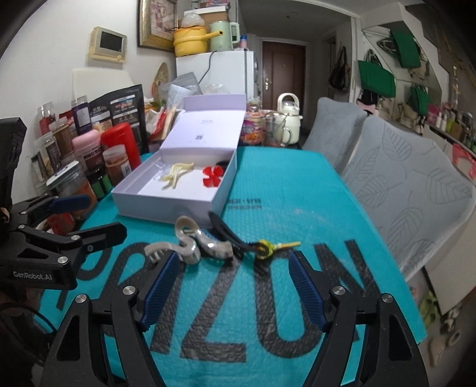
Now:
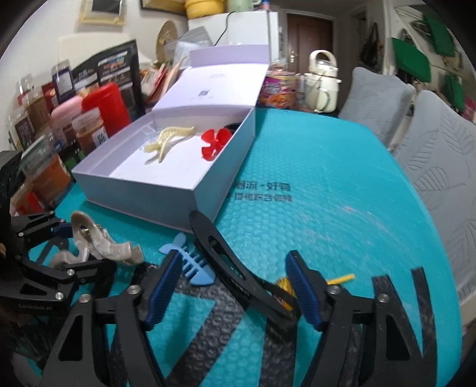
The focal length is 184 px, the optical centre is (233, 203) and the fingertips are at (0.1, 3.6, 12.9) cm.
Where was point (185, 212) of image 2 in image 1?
[201, 216]
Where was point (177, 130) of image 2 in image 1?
[182, 165]
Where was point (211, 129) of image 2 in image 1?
[208, 167]
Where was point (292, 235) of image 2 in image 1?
[262, 224]
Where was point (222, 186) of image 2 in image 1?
[220, 203]
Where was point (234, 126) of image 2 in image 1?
[223, 163]
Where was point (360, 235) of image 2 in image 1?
[305, 223]
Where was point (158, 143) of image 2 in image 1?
[171, 175]
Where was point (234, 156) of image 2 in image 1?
[226, 184]
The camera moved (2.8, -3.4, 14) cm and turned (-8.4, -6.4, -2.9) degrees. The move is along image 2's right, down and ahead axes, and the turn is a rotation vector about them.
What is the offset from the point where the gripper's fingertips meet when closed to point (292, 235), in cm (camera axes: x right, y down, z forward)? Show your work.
In image 1: (262, 224)
Lens distortion: small
With the camera's turn undone = (262, 224) rotated by (8.4, 6.4, 2.9) degrees = (283, 199)
Disparity in y = 199 - 235 = -36 px
Pixels from centre = 199 - 203 = -4 px
Depth = (focal length * move down - pixels from centre * move ahead) / disparity = (184 * (-3.4) - (-4) * 14) / (-36) = (-625.6 - (-56)) / (-36) = -569.6 / (-36) = 15.8 cm
Right of the camera ~ 5.3 cm
Down from the camera ~ 2.9 cm
Offset = (right, down, depth) - fingertips = (5.3, 2.9, 15.8) - (0.1, 3.6, 12.9) = (5.2, -0.7, 2.9) cm
Between the fingers? no
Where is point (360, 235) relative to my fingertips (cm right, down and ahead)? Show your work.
In image 1: (305, 223)
Lens distortion: too large to triangulate
Depth ~ 15.9 cm
Right of the camera ~ 13.4 cm
Down from the camera ~ 3.4 cm
Offset = (right, down, depth) - fingertips = (13.4, 3.4, 15.9) - (0.1, 3.6, 12.9) = (13.3, -0.2, 3.0) cm
Between the fingers? no
